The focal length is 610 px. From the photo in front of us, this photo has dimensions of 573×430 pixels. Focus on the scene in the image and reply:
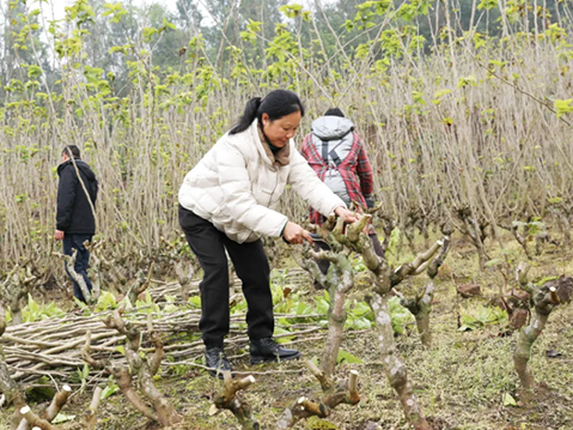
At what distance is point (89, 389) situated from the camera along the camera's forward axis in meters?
2.95

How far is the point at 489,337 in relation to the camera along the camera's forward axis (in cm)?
296

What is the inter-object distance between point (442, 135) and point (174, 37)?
1877 cm

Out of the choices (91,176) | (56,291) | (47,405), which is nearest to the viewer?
(47,405)

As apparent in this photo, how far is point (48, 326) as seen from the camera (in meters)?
3.21

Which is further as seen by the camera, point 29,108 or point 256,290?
point 29,108

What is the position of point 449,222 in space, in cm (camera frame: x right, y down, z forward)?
(148, 7, 563)

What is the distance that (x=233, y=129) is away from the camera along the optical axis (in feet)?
9.29

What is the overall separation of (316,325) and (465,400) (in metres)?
1.59

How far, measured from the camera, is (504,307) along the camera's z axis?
3169 mm

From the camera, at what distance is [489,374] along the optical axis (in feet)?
7.79

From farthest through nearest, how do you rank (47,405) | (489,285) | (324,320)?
(489,285) → (324,320) → (47,405)

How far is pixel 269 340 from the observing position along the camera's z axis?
10.4ft

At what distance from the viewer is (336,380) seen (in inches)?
87.0

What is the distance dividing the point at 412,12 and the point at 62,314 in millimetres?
3352

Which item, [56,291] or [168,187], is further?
[56,291]

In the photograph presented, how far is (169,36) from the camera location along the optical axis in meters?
23.2

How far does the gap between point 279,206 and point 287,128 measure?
379 centimetres

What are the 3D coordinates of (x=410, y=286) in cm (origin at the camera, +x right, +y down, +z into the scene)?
(99, 57, 492)

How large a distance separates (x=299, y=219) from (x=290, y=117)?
3.77 meters

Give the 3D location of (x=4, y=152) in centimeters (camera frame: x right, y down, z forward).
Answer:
(-307, -68, 652)

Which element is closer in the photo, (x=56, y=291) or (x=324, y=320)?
(x=324, y=320)

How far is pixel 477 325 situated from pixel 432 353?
22.9 inches
